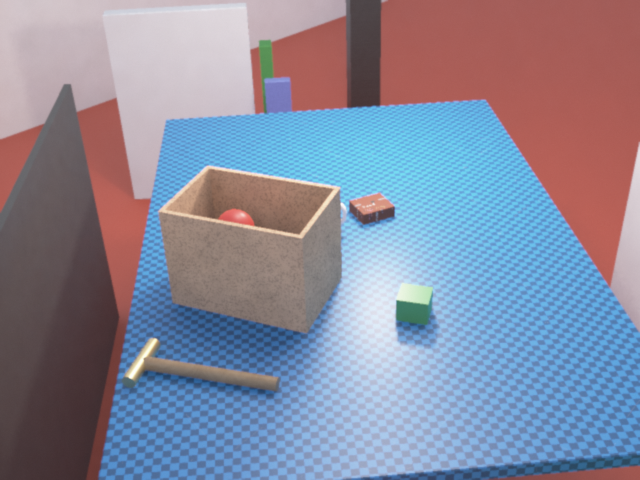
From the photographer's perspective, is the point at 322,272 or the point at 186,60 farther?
the point at 186,60

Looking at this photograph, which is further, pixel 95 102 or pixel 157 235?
pixel 95 102

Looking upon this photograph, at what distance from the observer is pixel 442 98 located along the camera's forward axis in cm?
441.0

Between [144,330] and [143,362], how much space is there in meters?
0.126

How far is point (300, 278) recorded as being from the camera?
150.0cm

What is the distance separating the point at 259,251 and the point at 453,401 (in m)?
0.444

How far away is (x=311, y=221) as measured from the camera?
1497 millimetres

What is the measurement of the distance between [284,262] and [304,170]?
0.688 meters

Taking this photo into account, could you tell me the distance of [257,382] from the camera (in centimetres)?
142.5

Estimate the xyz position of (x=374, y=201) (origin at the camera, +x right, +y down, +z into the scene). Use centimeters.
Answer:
(13.1, -9.3, 193.3)

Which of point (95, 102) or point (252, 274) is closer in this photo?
point (252, 274)

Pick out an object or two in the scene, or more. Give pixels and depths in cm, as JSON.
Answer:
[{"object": "block", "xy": [414, 303], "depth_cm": 155.8}, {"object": "hammer", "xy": [192, 371], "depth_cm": 145.4}]

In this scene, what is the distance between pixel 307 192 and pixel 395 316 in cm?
30.6

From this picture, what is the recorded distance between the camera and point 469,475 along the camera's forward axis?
1.280 m

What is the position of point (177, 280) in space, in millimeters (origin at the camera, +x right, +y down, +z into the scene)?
(-288, 82, 1624)

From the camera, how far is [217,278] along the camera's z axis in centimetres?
158.0

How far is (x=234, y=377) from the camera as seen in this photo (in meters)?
1.435

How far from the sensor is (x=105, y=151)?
13.057ft
